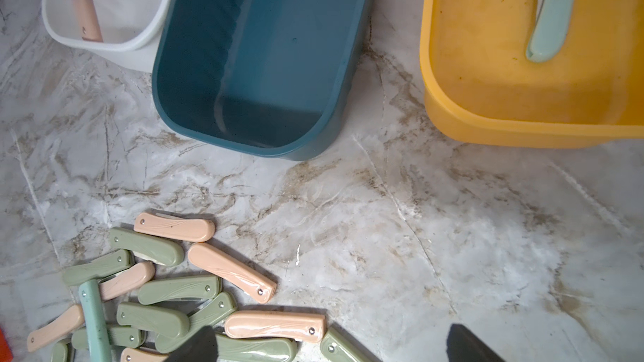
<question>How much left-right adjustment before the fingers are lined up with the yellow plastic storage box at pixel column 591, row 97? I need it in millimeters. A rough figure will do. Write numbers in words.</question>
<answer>right one hundred ninety-three millimetres</answer>
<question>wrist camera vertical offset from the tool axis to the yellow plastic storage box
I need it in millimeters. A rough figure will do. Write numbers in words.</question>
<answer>up seventy-four millimetres</answer>
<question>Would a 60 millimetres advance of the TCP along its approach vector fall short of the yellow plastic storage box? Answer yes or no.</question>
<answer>yes</answer>
